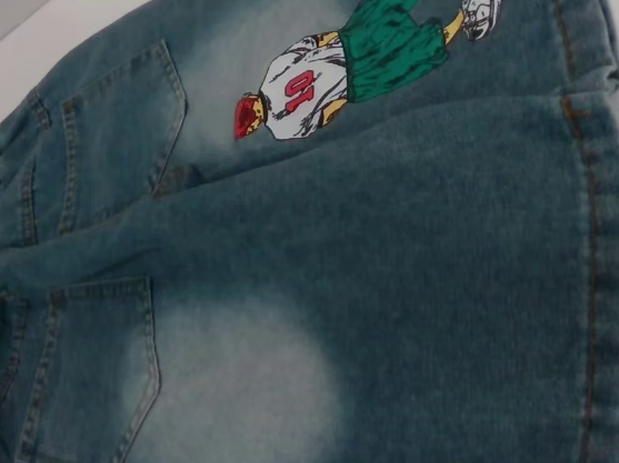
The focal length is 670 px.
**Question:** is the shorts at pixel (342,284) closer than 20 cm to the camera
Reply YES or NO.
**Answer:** NO

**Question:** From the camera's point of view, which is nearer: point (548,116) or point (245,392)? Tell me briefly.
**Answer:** That would be point (548,116).

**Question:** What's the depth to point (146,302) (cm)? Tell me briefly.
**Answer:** Close to 38.0 cm.

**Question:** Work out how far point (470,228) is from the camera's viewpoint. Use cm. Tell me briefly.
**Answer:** Close to 26.2 cm.

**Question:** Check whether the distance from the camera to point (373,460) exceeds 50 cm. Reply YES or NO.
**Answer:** NO

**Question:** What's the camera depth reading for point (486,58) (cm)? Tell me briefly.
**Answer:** Around 28.1 cm.

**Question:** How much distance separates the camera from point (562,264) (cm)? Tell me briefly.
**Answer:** The depth is 23.8 cm.

